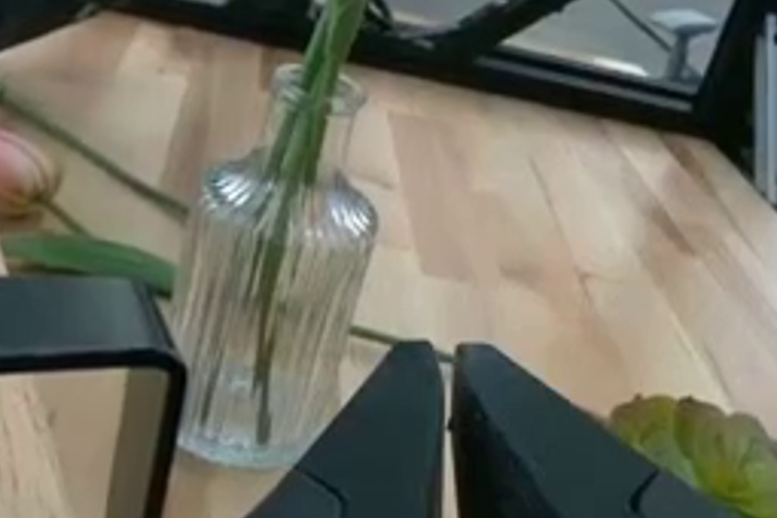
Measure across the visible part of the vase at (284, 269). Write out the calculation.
Physical size ≈ 6.1 cm
Edges: (186, 248), (362, 287)
Size in the image = √((362 − 186)² + (287 − 248)²) = 180 px
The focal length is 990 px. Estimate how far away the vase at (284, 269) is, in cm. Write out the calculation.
Distance = focal length × physical size ÷ size in the image = 990 × 6.1 ÷ 180 = 33.5 cm
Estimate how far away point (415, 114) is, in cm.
71.7
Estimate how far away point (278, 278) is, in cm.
32.4
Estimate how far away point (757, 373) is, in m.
0.511
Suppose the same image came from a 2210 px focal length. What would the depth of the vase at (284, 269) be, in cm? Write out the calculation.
Distance = focal length × physical size ÷ size in the image = 2210 × 6.1 ÷ 180 = 74.9 cm
